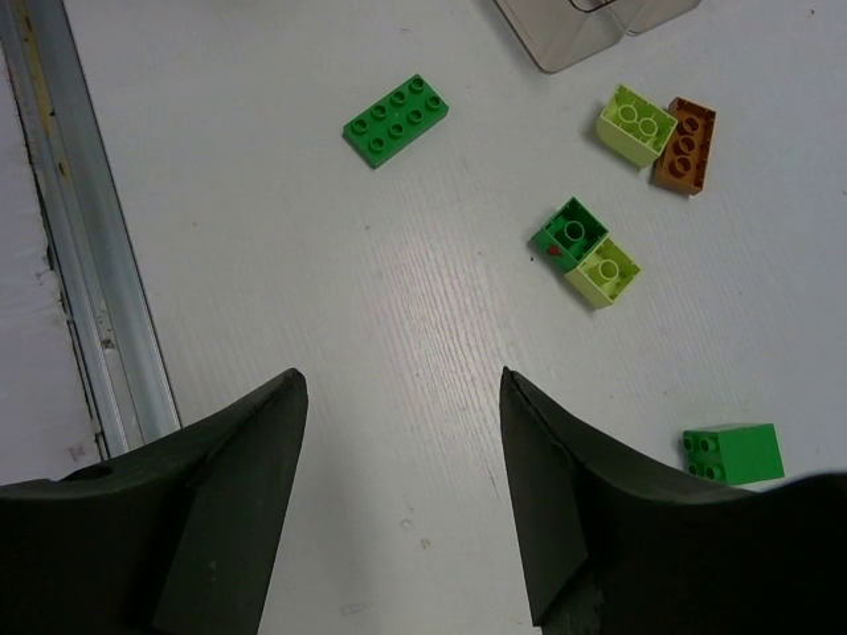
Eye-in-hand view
> Horizontally speaking, is the orange lego right of the tool tip?
[A] Yes
[B] No
[A]
> In 3D, how far are the fingertips from the small green brick at (413, 106)?
[A] 425 millimeters
[B] 243 millimeters
[B]
> Distance from the jaw tips to the orange lego along the approach axis?
[A] 64 millimeters
[B] 121 millimeters
[C] 438 millimeters
[D] 230 millimeters
[D]
